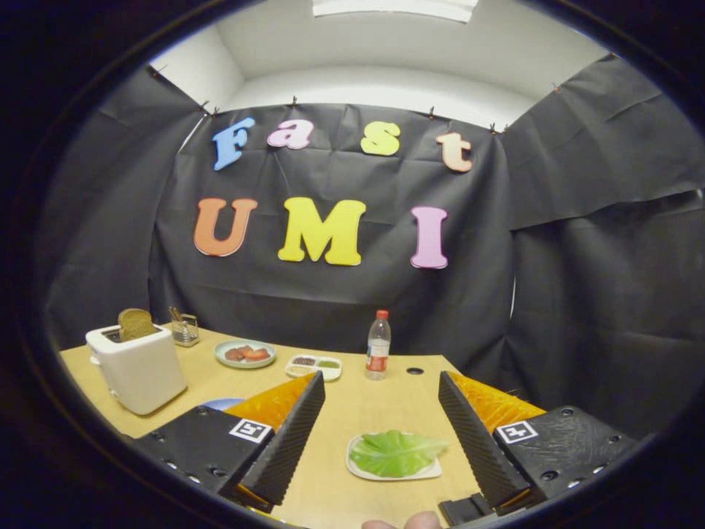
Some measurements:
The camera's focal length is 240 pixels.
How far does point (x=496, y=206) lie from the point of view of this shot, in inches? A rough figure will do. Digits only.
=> 37
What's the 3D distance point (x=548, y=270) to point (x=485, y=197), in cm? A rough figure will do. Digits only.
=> 51
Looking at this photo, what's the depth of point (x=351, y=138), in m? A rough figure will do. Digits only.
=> 1.01
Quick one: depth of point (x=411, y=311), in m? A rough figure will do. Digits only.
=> 0.95
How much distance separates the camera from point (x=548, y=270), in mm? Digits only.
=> 670
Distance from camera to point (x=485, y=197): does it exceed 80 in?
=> No.
